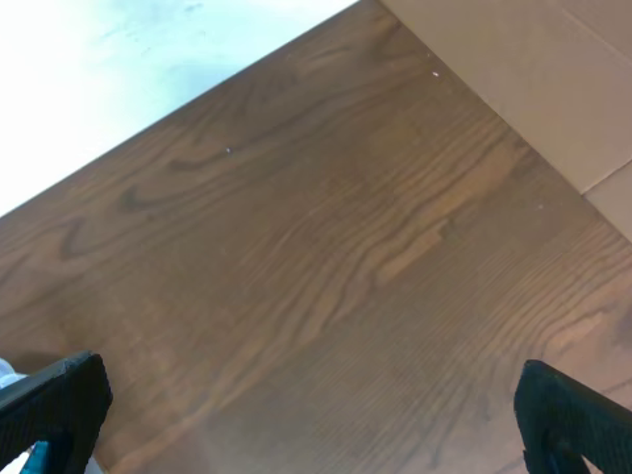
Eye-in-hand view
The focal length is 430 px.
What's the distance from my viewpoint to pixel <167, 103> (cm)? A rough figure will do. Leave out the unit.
58
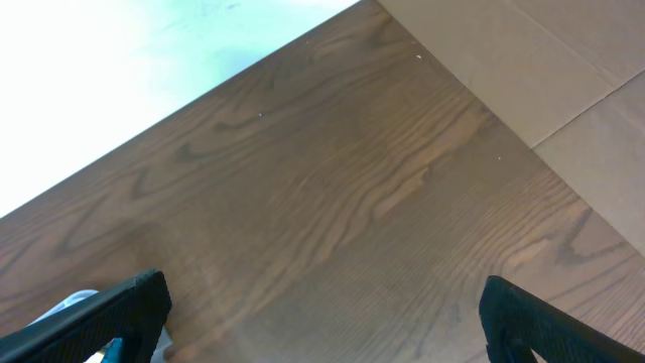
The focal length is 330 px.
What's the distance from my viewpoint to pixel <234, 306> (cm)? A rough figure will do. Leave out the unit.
47
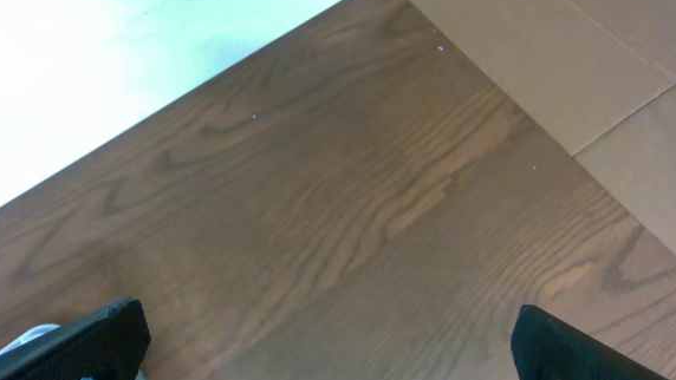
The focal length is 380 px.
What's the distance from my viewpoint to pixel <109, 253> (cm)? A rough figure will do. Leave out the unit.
49
